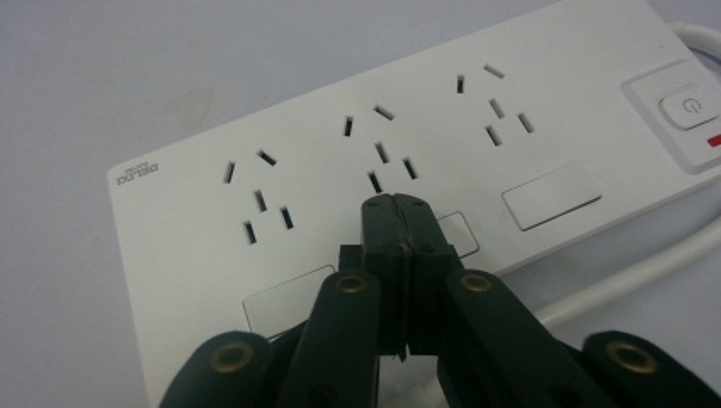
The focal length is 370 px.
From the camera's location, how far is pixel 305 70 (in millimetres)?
170

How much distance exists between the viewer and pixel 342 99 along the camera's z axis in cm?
13.6

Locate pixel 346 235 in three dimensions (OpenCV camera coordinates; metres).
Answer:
(-0.004, 0.010, 0.119)

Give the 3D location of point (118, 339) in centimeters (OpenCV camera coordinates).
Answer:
(-9.0, 5.1, 13.6)

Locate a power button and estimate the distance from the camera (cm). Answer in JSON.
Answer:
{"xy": [689, 106], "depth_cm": 12.4}

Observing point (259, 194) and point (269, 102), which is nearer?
point (259, 194)

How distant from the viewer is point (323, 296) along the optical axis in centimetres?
6.8

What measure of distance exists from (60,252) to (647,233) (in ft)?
0.753

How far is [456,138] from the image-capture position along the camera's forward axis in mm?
128

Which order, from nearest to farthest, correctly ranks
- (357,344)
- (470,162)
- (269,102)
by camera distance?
(357,344), (470,162), (269,102)

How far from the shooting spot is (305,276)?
0.377 feet

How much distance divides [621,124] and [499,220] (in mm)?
57

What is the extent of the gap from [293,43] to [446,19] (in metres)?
0.074

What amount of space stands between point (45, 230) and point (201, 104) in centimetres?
8.2

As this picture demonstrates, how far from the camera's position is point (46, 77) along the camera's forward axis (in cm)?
17.7

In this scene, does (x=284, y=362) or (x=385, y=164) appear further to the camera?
(x=385, y=164)

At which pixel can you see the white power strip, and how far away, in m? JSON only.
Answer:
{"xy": [357, 160], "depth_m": 0.127}

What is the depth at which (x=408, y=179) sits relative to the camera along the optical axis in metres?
0.124

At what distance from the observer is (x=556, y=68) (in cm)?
13.5

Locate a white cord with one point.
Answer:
(647, 262)
